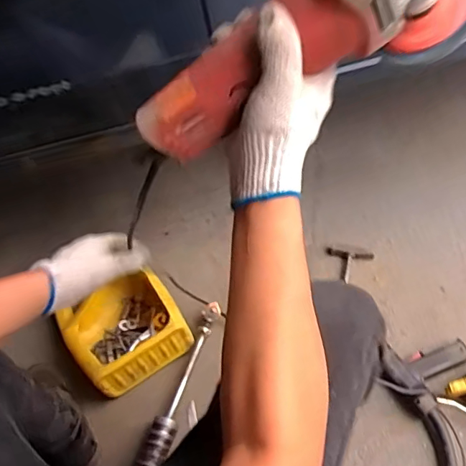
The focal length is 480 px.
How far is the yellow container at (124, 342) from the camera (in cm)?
95.2
